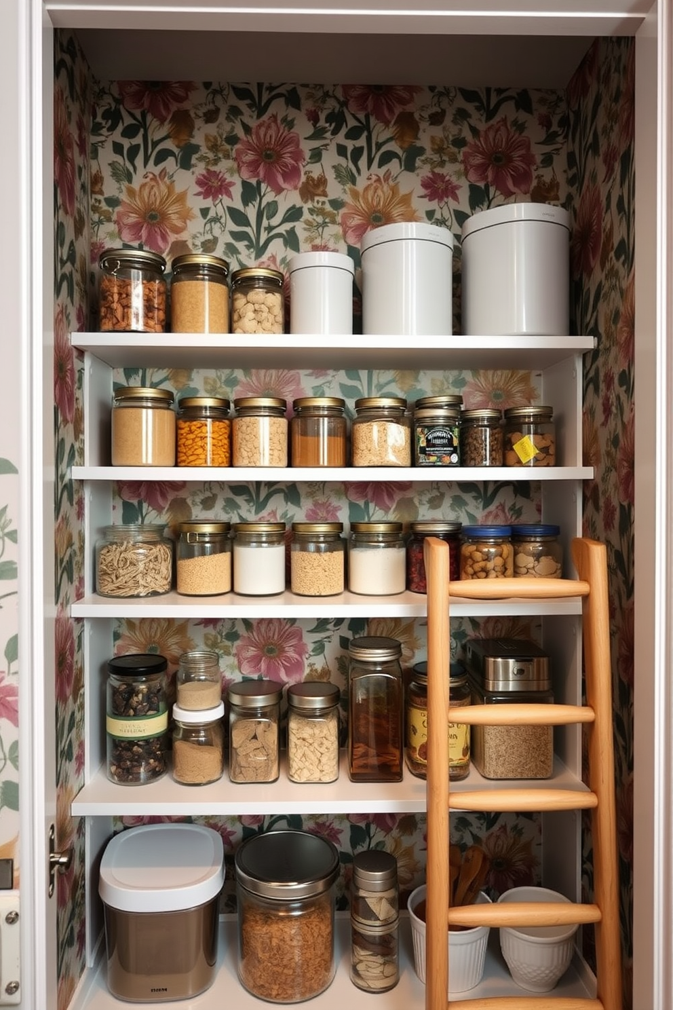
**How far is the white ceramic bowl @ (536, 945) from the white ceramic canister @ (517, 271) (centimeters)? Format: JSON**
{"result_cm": 99.4}

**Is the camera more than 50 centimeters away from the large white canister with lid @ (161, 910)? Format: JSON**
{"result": true}

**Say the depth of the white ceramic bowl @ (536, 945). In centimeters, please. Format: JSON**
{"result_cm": 128.0}

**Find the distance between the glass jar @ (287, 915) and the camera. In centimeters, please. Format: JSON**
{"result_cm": 124.8}

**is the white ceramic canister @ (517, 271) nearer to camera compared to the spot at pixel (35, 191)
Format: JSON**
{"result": false}

